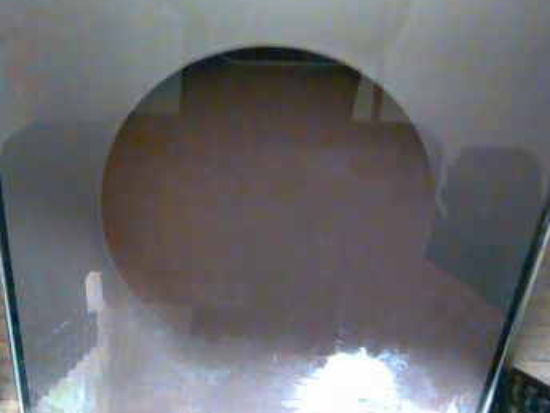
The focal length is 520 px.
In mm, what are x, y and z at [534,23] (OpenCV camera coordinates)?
(30, -21, 63)

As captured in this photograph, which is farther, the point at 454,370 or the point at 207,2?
the point at 454,370

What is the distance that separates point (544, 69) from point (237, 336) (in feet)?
0.179

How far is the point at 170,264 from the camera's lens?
0.074 m

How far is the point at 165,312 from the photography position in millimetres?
77

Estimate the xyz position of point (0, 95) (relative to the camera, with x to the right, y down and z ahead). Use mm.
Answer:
(-35, -14, 63)

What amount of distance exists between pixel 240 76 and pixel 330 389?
5.1 centimetres

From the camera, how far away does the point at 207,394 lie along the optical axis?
0.083m

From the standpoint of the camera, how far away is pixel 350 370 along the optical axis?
0.271ft

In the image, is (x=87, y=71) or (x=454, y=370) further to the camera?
(x=454, y=370)

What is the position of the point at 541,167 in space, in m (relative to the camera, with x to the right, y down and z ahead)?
(0.035, -0.005, 0.071)

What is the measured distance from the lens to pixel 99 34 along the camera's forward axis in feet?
0.201

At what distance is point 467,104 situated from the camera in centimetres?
6.7

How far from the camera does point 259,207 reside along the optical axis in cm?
7.1

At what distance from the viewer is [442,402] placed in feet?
0.283

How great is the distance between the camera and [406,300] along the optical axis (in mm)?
78

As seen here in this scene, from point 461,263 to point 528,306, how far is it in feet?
0.077

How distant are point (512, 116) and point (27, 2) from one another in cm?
6.1

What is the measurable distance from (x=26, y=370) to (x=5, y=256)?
2.1 cm

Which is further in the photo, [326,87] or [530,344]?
[530,344]
